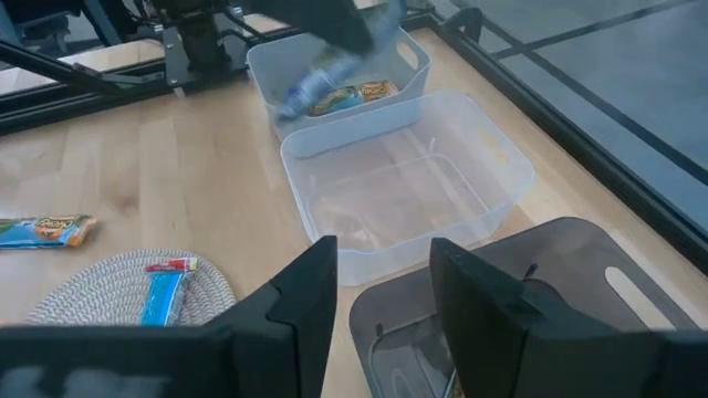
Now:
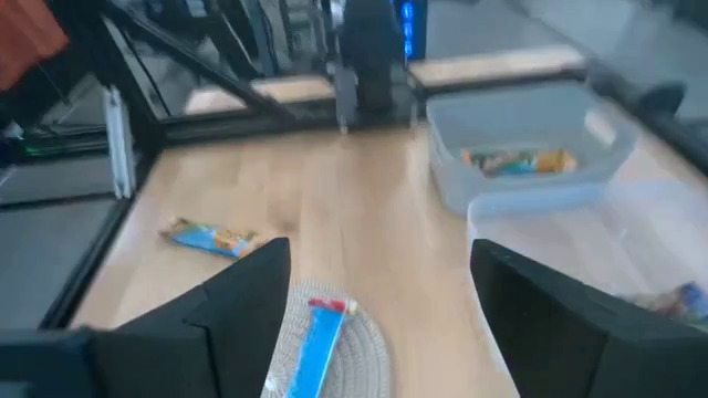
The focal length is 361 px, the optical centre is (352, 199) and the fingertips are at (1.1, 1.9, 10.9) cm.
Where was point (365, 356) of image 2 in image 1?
[211, 303]
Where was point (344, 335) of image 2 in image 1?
[190, 290]
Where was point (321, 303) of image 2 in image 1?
[159, 267]
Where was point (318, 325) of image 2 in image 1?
[155, 288]
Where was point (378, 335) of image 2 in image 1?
[223, 280]
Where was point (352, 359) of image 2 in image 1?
[199, 310]
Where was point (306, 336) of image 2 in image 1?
[145, 301]
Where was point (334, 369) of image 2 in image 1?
[181, 322]
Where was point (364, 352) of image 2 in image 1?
[210, 299]
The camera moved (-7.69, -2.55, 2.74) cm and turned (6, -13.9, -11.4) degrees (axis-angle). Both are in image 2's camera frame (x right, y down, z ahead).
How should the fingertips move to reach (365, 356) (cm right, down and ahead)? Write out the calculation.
In image 1: (211, 303)
Lens distortion: small
Without the rotation = (211, 303) rotated by (-6, 13.9, 11.4) degrees = (281, 316)
Parallax in x = 281 - 365 = -84 px
Pixels from centre = 281 - 352 = -71 px
Depth = (focal length * move right - pixels from centre * move ahead) / parallax = (361 * (-7.69) - (-71) * 2.74) / (-84) = (-2776.09 - (-194.54)) / (-84) = -2581.55 / (-84) = 30.7 cm
Right of the camera = (x - centre x) * depth / focal length = (365 - 352) * 30.7 / 361 = 1.1 cm
Down from the camera = (y - centre y) * depth / focal length = (356 - 199) * 30.7 / 361 = 13.4 cm
Offset = (right, down, depth) - fingertips = (1.1, 13.4, 30.7) - (1.1, 1.9, 10.9) = (0.0, 11.5, 19.8) cm
Between the fingers? no
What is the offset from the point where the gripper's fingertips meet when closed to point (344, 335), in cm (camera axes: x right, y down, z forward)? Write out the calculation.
In image 1: (190, 290)
Lens distortion: small
Without the rotation = (190, 290) rotated by (-6, 13.9, 11.4) degrees = (266, 298)
Parallax in x = 266 - 344 = -78 px
Pixels from centre = 266 - 352 = -86 px
Depth = (focal length * move right - pixels from centre * move ahead) / parallax = (361 * (-7.69) - (-86) * 2.74) / (-78) = (-2776.09 - (-235.64)) / (-78) = -2540.45 / (-78) = 32.6 cm
Right of the camera = (x - centre x) * depth / focal length = (344 - 352) * 32.6 / 361 = -0.7 cm
Down from the camera = (y - centre y) * depth / focal length = (335 - 199) * 32.6 / 361 = 12.3 cm
Offset = (right, down, depth) - fingertips = (-0.7, 12.3, 32.6) - (1.1, 1.9, 10.9) = (-1.8, 10.4, 21.7) cm
Between the fingers? no
